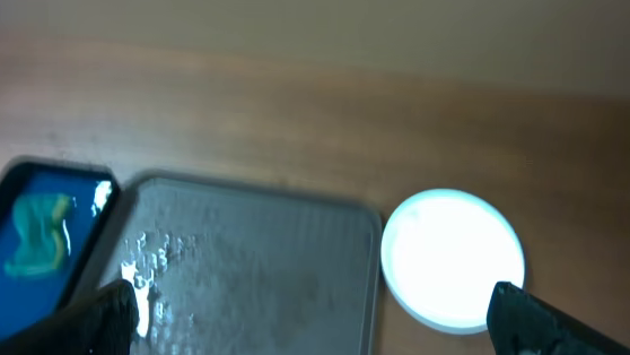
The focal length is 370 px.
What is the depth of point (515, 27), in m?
0.561
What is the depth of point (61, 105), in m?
0.683
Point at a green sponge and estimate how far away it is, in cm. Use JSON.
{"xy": [38, 209], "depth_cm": 53.8}
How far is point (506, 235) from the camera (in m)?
0.503
